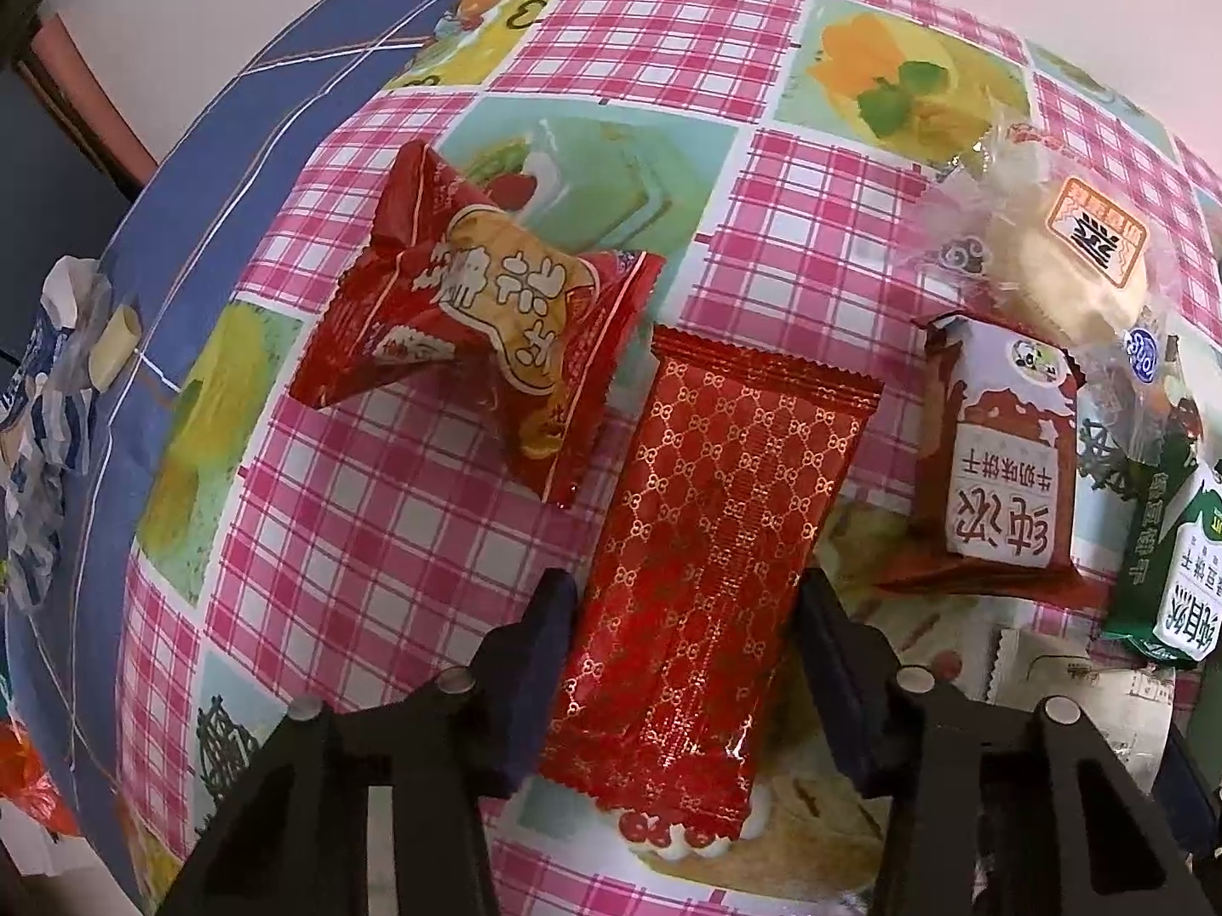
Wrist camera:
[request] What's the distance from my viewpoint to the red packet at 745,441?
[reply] 12.0 centimeters
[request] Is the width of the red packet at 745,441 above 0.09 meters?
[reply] No
